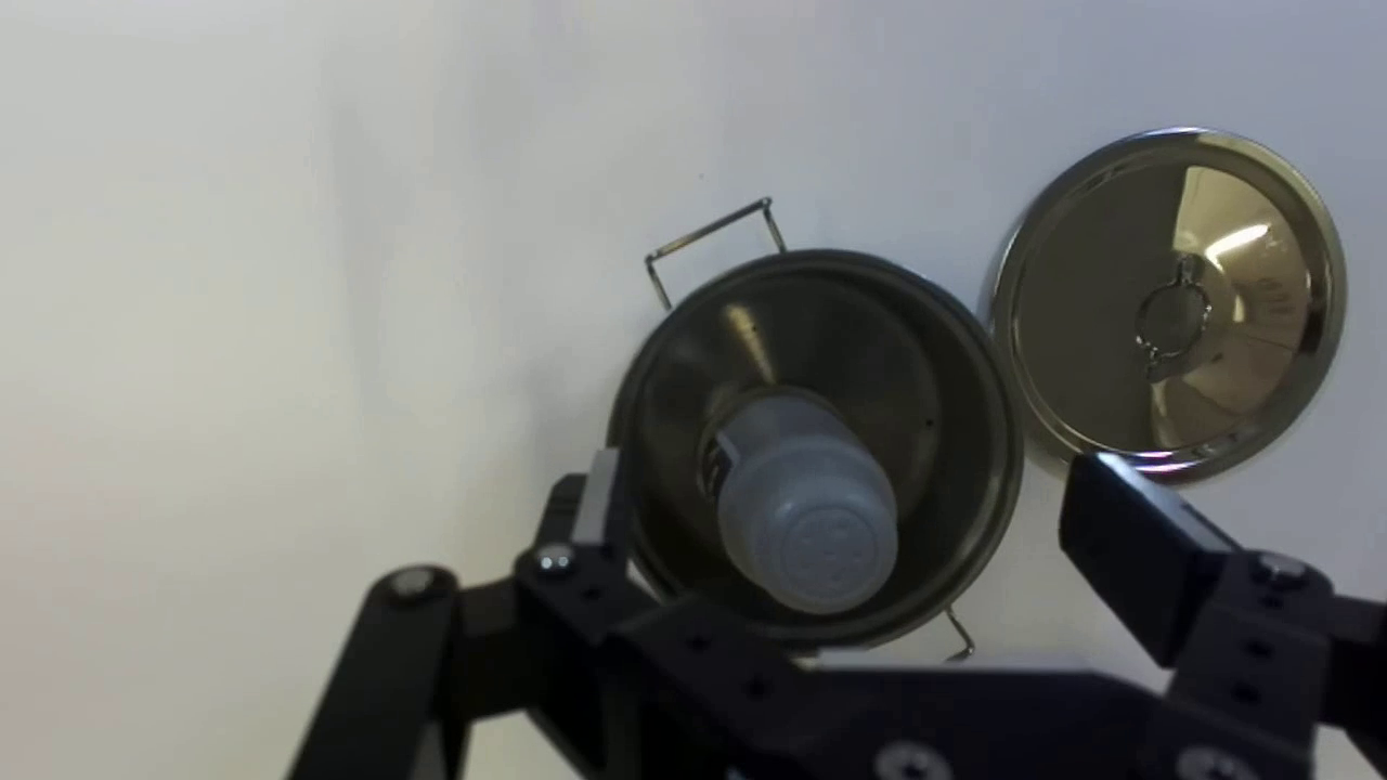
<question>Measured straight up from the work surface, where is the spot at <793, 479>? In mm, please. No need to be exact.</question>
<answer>72 mm</answer>
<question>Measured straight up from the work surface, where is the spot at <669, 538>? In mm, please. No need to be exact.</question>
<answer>24 mm</answer>
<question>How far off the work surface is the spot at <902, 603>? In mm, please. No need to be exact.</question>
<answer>30 mm</answer>
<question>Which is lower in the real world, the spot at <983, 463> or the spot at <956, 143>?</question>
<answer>the spot at <956, 143></answer>
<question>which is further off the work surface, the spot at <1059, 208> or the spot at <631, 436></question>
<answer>the spot at <631, 436></answer>
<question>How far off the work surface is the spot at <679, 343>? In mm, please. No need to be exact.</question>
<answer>18 mm</answer>
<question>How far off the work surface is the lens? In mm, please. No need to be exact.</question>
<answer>220 mm</answer>
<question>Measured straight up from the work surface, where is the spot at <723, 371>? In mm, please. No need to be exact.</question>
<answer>17 mm</answer>
